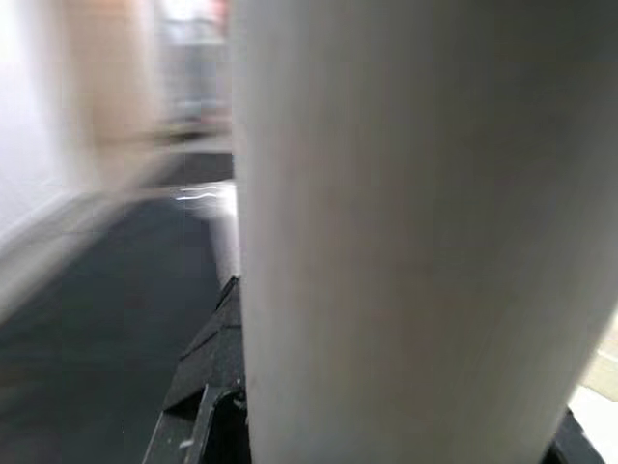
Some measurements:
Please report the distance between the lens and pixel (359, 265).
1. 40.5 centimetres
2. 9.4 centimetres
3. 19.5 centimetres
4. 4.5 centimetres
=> 4. 4.5 centimetres
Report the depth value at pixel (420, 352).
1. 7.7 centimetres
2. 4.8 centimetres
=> 2. 4.8 centimetres
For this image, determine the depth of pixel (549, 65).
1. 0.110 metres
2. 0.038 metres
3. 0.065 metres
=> 2. 0.038 metres
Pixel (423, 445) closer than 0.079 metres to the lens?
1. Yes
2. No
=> 1. Yes
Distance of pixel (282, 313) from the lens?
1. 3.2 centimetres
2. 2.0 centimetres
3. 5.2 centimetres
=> 3. 5.2 centimetres
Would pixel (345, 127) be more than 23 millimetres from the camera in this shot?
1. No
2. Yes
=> 2. Yes
